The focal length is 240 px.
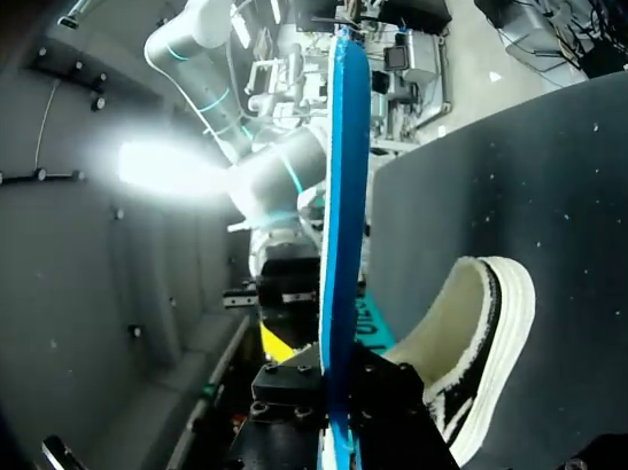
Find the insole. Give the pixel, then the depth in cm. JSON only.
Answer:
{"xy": [343, 205], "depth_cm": 6.1}

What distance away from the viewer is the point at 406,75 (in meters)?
1.469

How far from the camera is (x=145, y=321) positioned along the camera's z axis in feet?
7.729

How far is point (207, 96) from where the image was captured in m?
0.465

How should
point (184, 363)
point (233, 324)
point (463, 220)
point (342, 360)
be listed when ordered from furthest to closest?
point (233, 324) > point (184, 363) > point (463, 220) > point (342, 360)

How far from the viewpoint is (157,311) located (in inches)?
102.99

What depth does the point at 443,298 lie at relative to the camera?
180 mm

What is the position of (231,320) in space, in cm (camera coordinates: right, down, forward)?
(-156.9, 155.2, 415.0)

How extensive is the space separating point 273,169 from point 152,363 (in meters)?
3.375

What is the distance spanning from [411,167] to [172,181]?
7.558 feet

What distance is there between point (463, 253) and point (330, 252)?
0.781 ft

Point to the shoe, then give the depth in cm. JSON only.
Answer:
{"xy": [485, 343], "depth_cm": 12.3}

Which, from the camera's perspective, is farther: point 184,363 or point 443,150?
point 184,363

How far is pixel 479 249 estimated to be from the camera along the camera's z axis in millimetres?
206

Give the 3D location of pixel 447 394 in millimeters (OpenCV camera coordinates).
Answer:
(93, 113, 126)

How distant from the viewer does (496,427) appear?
0.384 ft

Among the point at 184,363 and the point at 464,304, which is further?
the point at 184,363

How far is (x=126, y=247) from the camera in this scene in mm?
2177

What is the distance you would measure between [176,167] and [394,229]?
230.8cm
